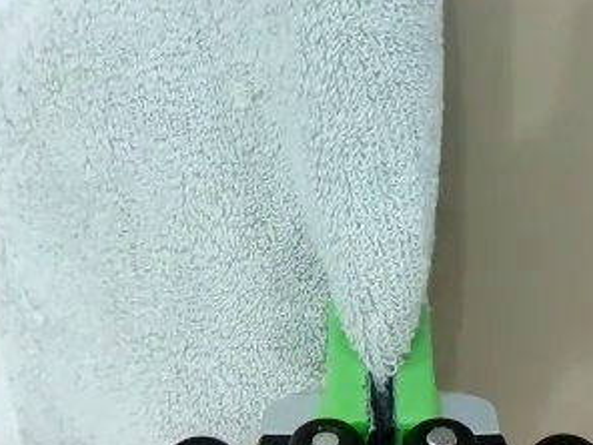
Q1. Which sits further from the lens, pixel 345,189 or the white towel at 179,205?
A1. the white towel at 179,205

